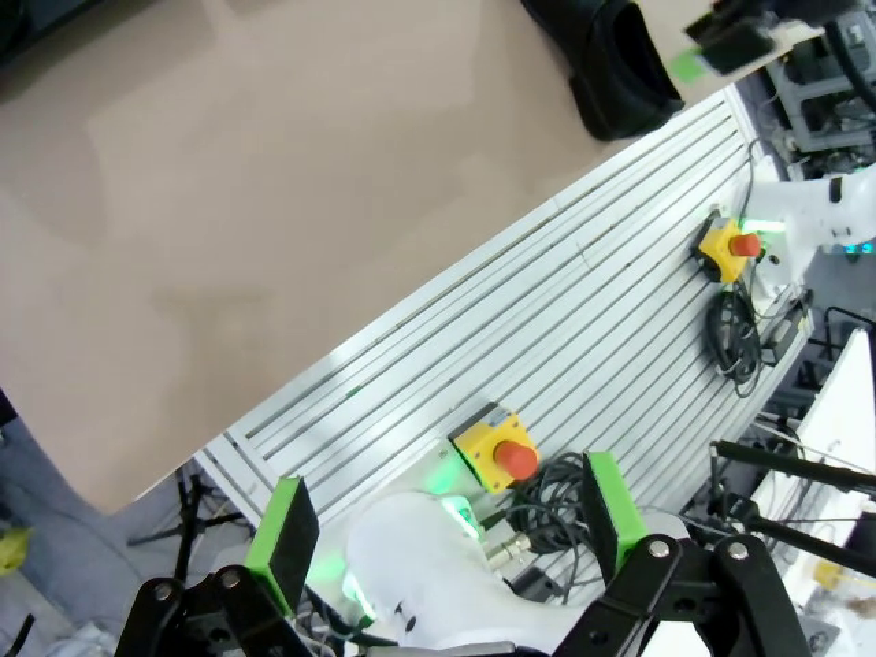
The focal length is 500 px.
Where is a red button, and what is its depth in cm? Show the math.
Pixel: (518, 459)
Opposite edges: (501, 442), (533, 474)
Size in pixels = √((533 - 501)² + (474 - 442)²) = 45 px
Physical size ≈ 5.0 cm
Depth = focal length · physical size / size in pixels = 500 · 5.0 / 45 = 55.6 cm
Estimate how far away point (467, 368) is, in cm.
59.4
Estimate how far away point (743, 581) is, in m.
0.079
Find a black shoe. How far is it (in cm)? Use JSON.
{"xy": [624, 92], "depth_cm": 38.5}
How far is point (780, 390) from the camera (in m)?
1.919
